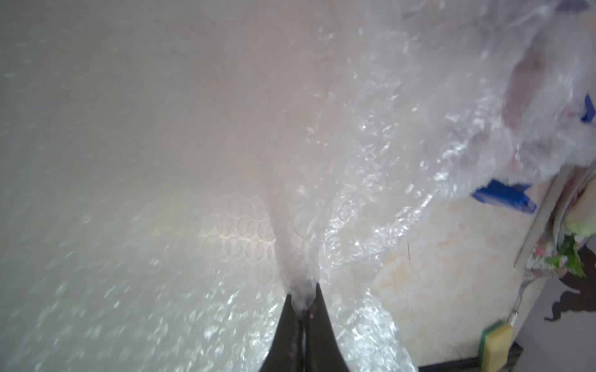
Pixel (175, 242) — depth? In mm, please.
192 millimeters.
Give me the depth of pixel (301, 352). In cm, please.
6.4 centimeters.
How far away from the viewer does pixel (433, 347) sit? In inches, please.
15.7 inches.
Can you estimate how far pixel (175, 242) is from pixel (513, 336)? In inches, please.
31.2 inches.
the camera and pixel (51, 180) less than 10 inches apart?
Yes.
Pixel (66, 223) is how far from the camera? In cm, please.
16.2 centimeters.
